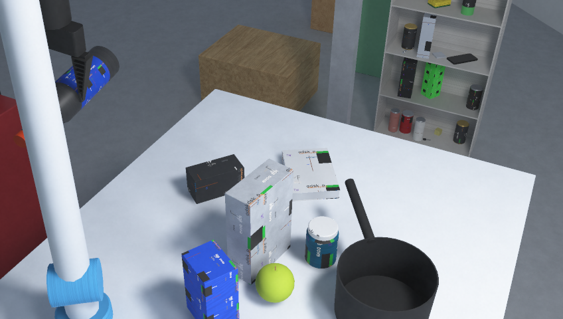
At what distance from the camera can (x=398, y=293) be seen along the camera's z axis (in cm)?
131.3

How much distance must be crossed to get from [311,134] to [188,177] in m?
0.430

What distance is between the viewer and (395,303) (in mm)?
1291

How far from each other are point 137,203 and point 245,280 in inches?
14.96

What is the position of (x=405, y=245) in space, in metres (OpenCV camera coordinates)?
(0.260, 0.180, 1.282)

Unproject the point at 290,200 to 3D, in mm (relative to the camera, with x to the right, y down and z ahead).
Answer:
(19, 89, 1331)

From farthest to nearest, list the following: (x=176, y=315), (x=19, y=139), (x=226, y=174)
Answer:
(x=226, y=174) > (x=176, y=315) > (x=19, y=139)

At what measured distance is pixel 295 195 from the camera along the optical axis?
1545mm

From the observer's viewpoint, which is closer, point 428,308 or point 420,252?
point 428,308

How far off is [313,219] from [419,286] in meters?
0.265

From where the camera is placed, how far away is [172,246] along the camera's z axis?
4.650ft

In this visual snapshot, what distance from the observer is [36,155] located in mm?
1015

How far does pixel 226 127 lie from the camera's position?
181.7cm

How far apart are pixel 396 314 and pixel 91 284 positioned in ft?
1.874

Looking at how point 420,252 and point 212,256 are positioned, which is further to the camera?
point 420,252

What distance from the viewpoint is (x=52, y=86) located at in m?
0.985

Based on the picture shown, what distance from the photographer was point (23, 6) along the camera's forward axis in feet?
2.966
